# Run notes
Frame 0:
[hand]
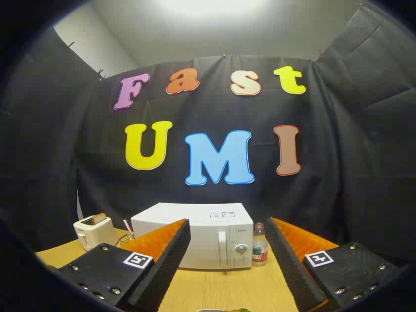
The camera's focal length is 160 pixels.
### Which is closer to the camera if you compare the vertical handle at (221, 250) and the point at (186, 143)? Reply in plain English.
The vertical handle at (221, 250) is closer to the camera.

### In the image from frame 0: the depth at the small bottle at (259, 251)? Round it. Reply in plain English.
The depth is 43 cm.

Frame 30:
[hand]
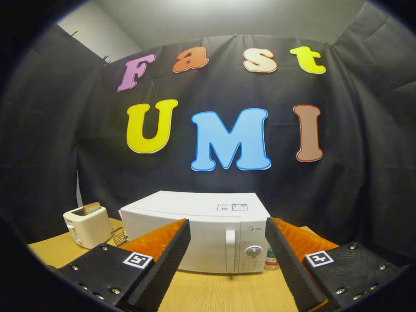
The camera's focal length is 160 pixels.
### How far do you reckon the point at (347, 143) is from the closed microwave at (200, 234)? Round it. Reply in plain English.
About 77 cm.

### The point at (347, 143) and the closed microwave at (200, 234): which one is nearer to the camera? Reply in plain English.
The closer one is the closed microwave at (200, 234).

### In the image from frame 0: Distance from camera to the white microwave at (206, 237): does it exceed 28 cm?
yes

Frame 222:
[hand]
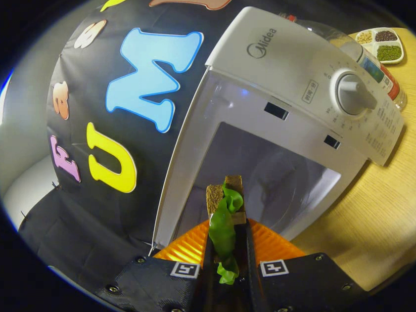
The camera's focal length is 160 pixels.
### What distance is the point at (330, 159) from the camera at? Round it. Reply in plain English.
I'd estimate 14 cm.

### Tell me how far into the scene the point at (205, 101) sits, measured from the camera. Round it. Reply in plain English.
The depth is 13 cm.

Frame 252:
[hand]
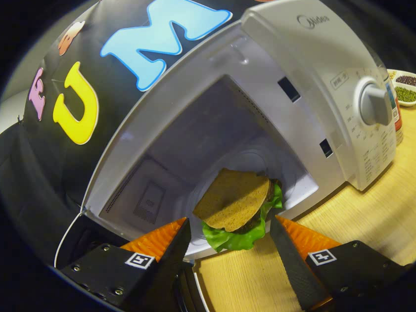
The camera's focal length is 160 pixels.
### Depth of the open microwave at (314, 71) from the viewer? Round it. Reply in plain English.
It's 7 cm away.

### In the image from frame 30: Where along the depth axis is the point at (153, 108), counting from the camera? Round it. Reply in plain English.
Roughly 80 cm from the viewpoint.

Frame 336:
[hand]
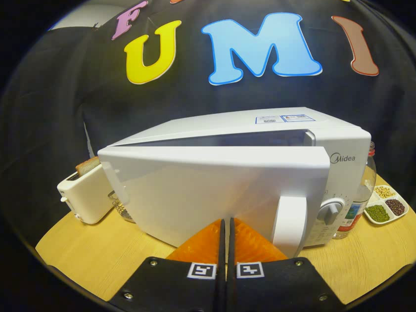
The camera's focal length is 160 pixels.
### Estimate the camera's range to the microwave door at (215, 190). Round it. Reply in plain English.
Somewhere near 13 cm.

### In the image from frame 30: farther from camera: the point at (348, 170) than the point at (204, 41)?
no

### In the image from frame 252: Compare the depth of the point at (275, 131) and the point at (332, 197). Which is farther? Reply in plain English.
My answer is the point at (332, 197).

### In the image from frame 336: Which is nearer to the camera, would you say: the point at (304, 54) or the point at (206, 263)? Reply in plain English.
The point at (206, 263) sits closer.

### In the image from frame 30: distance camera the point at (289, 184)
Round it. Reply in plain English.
Estimated at 64 cm.

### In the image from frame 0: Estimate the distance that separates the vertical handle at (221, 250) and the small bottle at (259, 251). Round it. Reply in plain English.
Around 13 cm, point to point.

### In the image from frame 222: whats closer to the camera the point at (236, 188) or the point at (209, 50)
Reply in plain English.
The nearer one is the point at (236, 188).

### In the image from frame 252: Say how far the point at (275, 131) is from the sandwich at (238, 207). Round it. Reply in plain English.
They're about 10 cm apart.

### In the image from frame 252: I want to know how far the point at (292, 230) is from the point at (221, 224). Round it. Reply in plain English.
Straight line: 8 cm.

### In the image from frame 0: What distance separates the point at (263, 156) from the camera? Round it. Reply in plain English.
Around 80 cm.

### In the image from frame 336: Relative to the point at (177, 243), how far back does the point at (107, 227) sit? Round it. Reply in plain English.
11 cm more distance.

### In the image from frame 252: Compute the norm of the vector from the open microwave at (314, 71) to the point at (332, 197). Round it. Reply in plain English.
Roughly 18 cm in a straight line.

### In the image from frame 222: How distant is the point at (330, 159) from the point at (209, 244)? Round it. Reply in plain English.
It's about 15 cm.

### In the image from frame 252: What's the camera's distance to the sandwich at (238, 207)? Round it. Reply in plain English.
Approximately 17 cm.

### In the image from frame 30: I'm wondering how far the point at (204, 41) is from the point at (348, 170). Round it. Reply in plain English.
122 cm or so.

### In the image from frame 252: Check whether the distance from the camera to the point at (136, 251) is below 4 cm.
no

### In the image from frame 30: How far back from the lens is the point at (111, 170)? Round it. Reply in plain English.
Approximately 79 cm.

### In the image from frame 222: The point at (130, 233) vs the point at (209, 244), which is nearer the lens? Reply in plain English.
Should be the point at (209, 244).

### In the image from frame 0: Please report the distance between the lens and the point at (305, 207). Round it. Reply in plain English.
Depth: 73 cm.

